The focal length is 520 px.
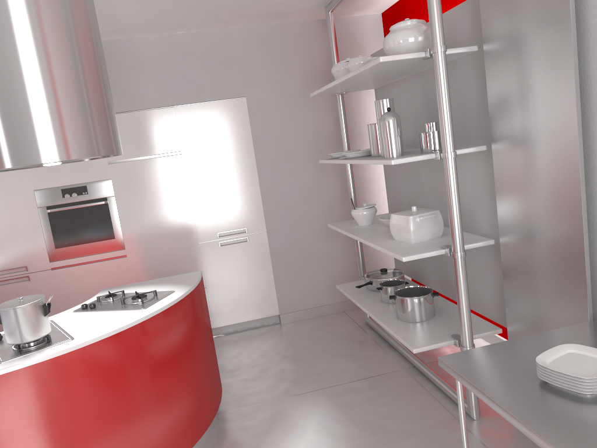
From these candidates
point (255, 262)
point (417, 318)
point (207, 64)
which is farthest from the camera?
point (255, 262)

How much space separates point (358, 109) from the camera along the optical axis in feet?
15.1

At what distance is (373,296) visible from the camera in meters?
3.78

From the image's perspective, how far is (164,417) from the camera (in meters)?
2.55

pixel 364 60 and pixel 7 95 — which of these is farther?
pixel 364 60

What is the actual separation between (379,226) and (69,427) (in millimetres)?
2325

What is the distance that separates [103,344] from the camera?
2280 millimetres

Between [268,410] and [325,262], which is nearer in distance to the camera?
[268,410]

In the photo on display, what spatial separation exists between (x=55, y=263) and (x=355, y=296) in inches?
96.6

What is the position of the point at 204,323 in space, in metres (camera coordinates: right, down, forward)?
(-0.55, 0.59, 3.05)

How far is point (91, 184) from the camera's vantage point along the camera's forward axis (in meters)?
4.21

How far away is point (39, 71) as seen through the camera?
211cm

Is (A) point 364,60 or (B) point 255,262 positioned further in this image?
(B) point 255,262

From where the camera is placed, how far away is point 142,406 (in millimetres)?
2435

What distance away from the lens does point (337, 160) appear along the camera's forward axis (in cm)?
355

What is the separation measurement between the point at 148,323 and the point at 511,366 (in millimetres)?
1614

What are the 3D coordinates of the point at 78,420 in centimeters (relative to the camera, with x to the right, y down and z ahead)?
(-94, 84, 221)

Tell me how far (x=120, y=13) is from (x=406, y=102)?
2.04 m

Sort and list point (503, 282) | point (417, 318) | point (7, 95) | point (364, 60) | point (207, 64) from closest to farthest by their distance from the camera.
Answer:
point (7, 95) → point (503, 282) → point (417, 318) → point (364, 60) → point (207, 64)

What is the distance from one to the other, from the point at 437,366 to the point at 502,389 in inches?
69.9

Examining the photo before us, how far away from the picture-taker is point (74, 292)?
14.1 feet

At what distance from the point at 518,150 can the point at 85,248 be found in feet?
11.1

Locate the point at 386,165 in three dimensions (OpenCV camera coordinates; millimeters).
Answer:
(722, -477, 4253)
